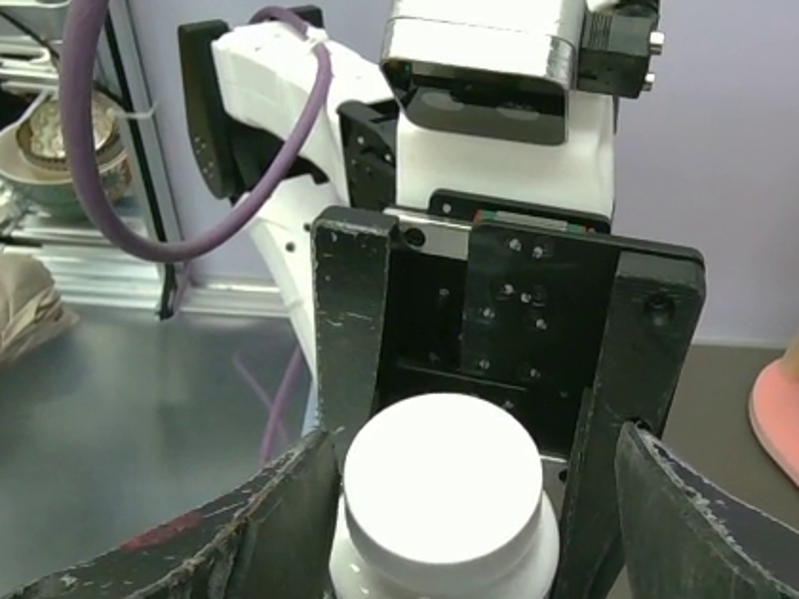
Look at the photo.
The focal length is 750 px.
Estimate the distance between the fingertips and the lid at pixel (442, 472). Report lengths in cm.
1.0 centimeters
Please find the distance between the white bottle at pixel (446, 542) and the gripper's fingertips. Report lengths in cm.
2.3 centimeters
